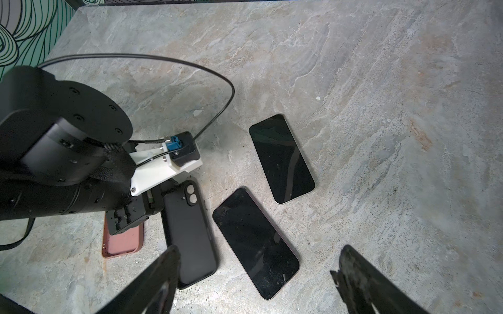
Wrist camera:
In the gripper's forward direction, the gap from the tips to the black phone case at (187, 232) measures 15.2 cm.
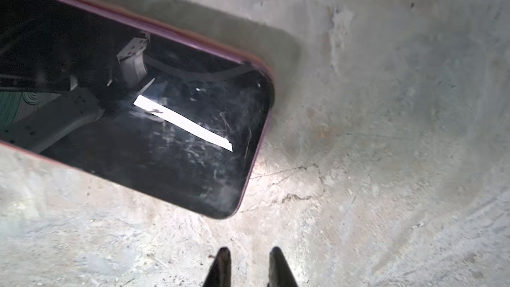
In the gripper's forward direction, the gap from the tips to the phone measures 3.7 cm.
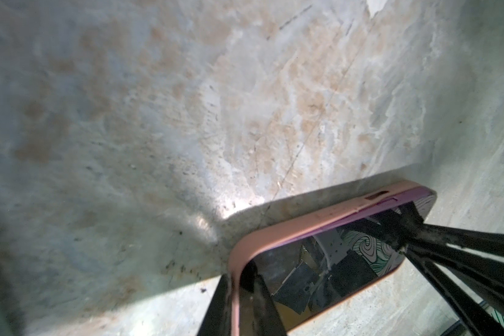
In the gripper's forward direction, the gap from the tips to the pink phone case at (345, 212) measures 2.5 cm.
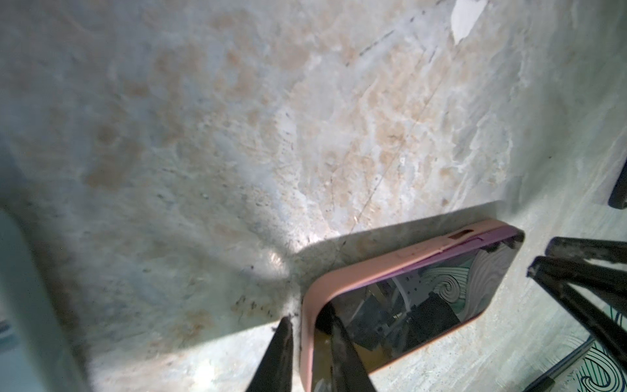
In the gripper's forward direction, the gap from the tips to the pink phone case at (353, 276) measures 1.0 cm.
